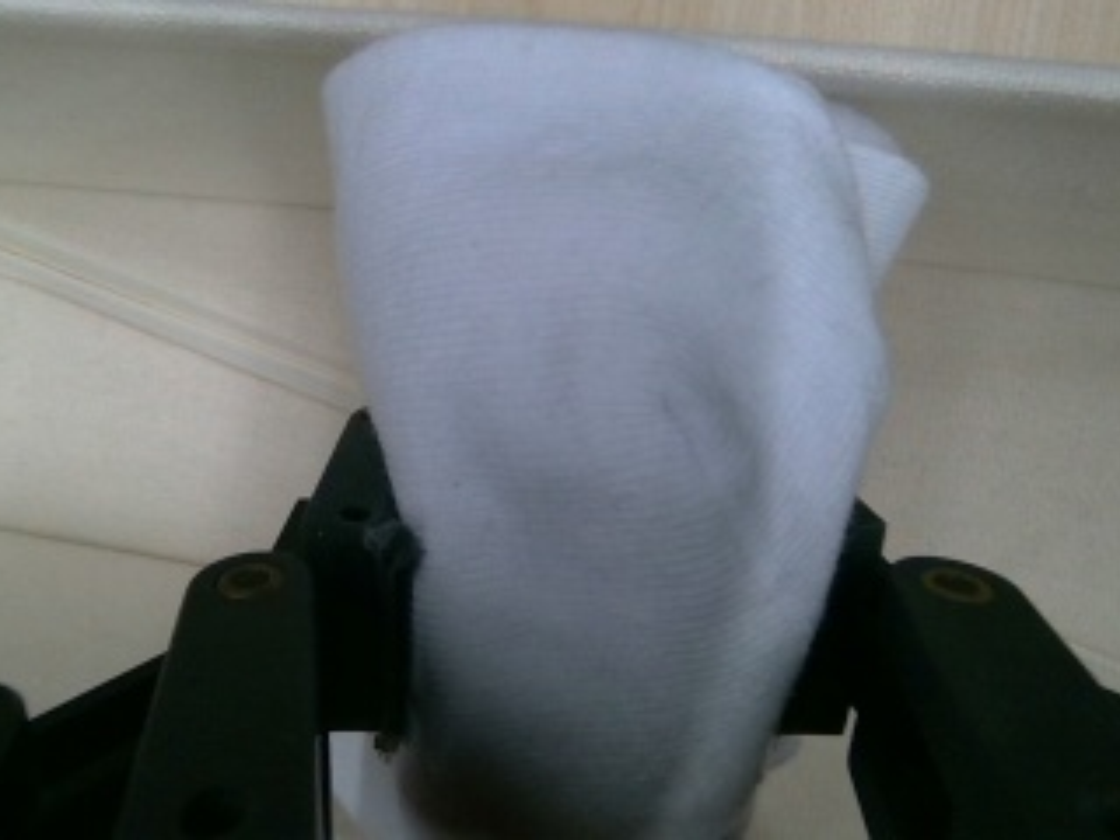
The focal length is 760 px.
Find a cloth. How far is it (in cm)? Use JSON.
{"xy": [607, 390], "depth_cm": 7.5}
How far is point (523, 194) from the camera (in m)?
0.077
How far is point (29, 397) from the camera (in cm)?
19.9
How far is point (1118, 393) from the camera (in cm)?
16.3
